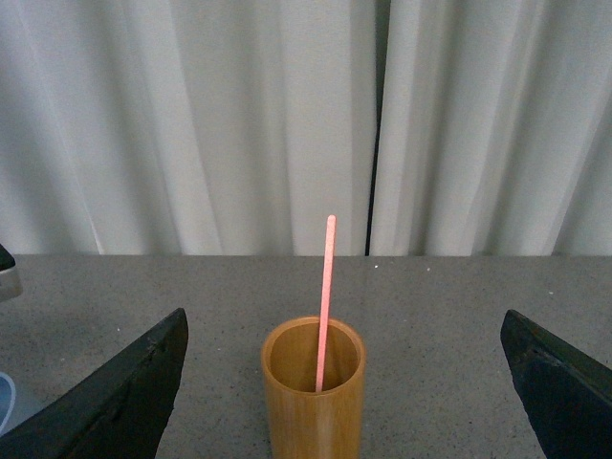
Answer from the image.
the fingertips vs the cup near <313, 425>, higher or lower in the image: higher
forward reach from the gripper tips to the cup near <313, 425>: 90 mm
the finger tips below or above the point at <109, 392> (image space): above
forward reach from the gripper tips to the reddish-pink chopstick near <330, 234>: 193 mm
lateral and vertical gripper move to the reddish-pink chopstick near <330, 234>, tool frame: 11 mm to the right, 86 mm down
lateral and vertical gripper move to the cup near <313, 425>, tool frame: 4 mm to the left, 183 mm down
